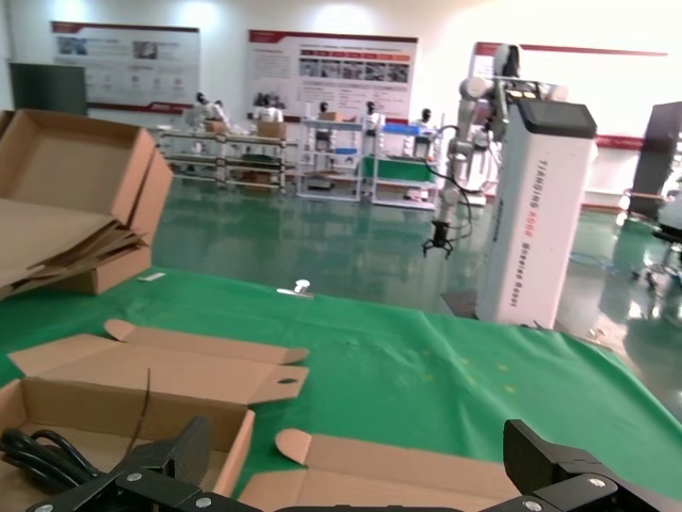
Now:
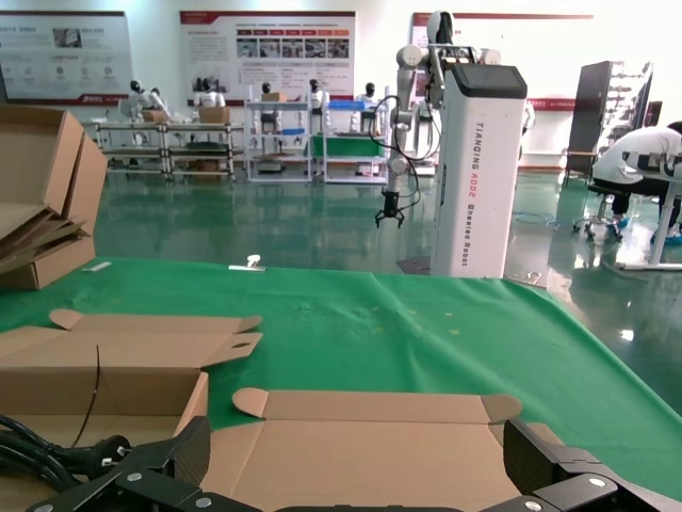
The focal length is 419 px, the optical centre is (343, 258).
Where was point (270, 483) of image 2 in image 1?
out of view
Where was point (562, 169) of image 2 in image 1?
[622, 209]
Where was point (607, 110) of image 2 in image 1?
[678, 152]
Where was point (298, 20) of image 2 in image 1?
[361, 44]
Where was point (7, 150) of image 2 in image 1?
[85, 160]
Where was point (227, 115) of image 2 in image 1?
[283, 131]
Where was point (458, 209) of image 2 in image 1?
[512, 247]
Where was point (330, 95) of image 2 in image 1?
[386, 118]
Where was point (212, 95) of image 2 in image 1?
[271, 110]
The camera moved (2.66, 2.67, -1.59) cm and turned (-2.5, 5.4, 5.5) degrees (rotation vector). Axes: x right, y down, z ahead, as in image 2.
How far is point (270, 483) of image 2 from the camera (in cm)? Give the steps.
Match in image 1: out of view, so can't triangulate
Depth: about 34.6 cm
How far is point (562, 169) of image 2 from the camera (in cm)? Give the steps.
Match in image 1: (622, 209)
Lens distortion: small
Without the rotation = (622, 209) rotated by (2.5, -5.4, -5.5) degrees = (564, 170)
Shift in x = 564 - 562 = 2 px, too small to triangulate
Depth: about 574.6 cm
